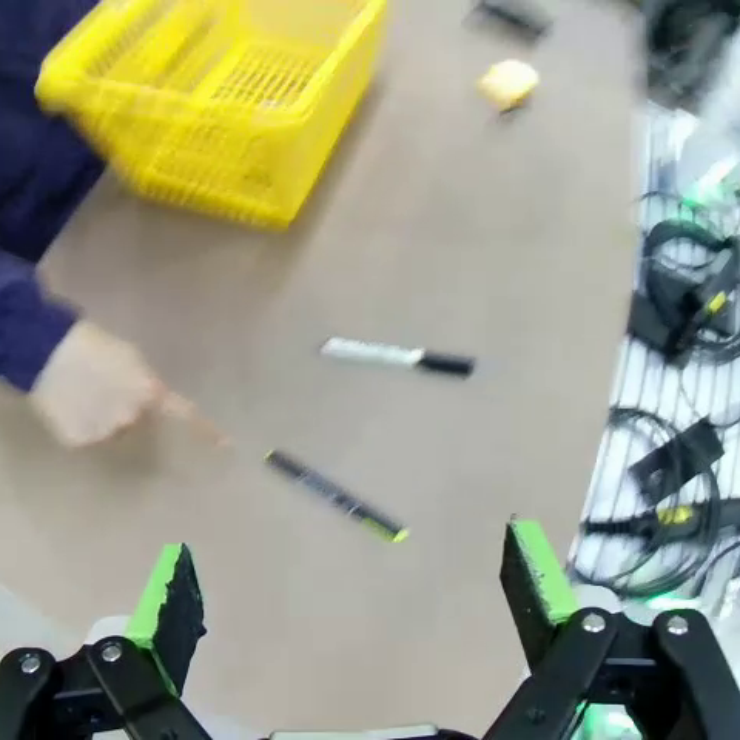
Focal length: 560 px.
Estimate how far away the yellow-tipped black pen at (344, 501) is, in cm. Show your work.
Actual span ≈ 13.6 cm
Endpoints: (268, 453), (404, 539)
Span in the image = √((404 - 268)² + (539 - 453)²) = 161 px
Distance = focal length × actual span / span in the image = 560 × 13.6 / 161 = 47.3 cm
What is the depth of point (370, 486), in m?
0.465
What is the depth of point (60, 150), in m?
0.590
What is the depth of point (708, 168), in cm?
70.9
